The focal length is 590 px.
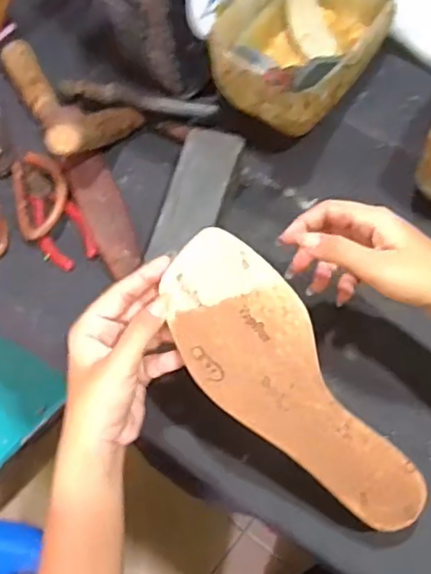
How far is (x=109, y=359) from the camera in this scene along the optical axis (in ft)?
1.264

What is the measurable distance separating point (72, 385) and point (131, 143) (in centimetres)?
32.1

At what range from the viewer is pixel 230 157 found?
557mm

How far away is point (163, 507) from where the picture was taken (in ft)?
3.883

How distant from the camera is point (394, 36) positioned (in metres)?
0.793

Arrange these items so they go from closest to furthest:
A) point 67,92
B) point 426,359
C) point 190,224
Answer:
point 426,359, point 190,224, point 67,92

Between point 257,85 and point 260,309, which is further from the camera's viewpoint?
point 257,85

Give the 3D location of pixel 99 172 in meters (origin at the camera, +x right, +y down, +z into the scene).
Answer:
(-0.104, -0.101, 0.578)

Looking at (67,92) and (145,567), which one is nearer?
(67,92)

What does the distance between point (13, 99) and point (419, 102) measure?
0.412 metres

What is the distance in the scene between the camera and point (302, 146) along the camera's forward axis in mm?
633

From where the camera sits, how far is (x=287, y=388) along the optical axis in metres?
0.379

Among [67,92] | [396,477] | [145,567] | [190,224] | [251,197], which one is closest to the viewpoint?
[396,477]

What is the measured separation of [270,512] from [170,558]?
2.727 feet

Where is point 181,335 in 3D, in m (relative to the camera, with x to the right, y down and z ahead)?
(-0.021, 0.034, 0.389)

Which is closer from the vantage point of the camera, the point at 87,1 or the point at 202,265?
the point at 202,265

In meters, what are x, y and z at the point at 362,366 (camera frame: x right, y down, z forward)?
(0.123, 0.067, 0.475)

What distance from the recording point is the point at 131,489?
3.905 ft

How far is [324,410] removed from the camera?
1.235 feet

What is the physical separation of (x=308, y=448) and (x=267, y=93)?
0.333 metres

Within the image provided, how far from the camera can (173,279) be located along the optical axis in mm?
399

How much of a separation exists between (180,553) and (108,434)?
904 millimetres

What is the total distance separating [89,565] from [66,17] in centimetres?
57.3
